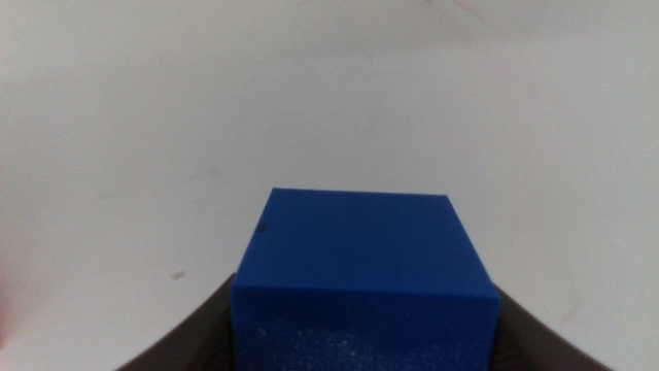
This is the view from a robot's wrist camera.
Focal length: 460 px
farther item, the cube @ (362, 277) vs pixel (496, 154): pixel (496, 154)
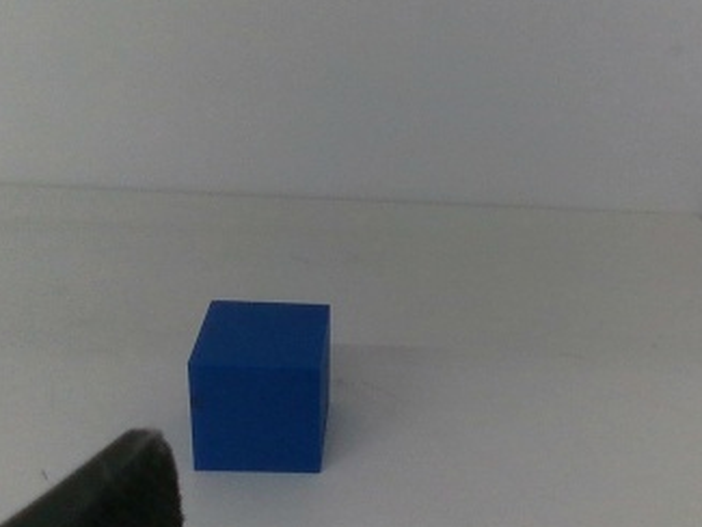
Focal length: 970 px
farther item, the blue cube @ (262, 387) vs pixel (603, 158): pixel (603, 158)
